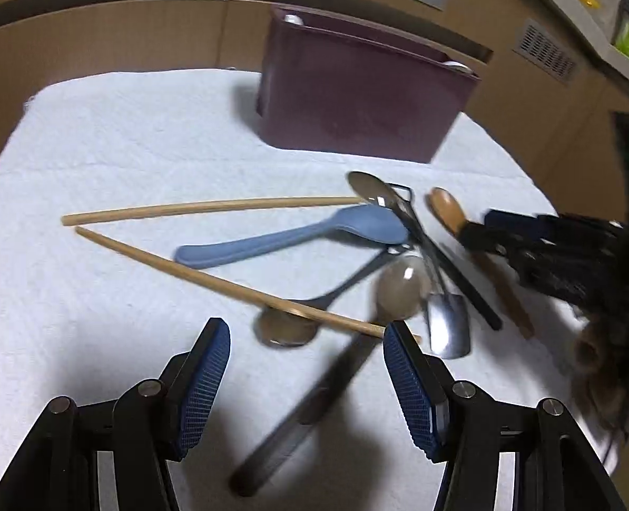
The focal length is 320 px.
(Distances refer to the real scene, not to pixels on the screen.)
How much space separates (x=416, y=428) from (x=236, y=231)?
0.488 ft

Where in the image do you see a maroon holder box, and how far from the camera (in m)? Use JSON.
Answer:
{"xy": [357, 95], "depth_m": 0.226}

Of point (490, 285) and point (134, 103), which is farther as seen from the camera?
point (134, 103)

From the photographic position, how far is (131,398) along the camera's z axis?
6.5 cm

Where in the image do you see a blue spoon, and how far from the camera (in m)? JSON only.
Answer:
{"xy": [294, 235], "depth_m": 0.193}

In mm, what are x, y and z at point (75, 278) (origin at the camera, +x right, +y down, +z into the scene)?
(-127, 14, 139)

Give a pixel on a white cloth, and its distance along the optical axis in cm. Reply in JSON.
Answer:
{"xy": [94, 158], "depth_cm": 19.3}

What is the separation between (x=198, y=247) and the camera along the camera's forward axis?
6.75 inches

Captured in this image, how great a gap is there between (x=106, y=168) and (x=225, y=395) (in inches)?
6.83

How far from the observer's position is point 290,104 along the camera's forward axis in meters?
0.224

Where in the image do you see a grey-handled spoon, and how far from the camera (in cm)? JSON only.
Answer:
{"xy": [402, 290], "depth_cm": 19.0}

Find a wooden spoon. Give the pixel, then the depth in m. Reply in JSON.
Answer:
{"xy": [448, 208], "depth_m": 0.253}

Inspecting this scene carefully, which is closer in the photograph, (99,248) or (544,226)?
(99,248)

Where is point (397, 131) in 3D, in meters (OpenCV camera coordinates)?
(0.074, -0.108, 0.265)

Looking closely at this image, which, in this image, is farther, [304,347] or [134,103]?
[134,103]

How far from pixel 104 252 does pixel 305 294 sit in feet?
0.381

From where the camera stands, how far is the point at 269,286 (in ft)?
0.567

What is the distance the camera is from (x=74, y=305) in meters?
0.131

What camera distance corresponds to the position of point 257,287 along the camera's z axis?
170 millimetres

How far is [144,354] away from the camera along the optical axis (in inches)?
5.13

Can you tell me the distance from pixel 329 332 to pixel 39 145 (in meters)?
0.267

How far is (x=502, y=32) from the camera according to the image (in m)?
0.382
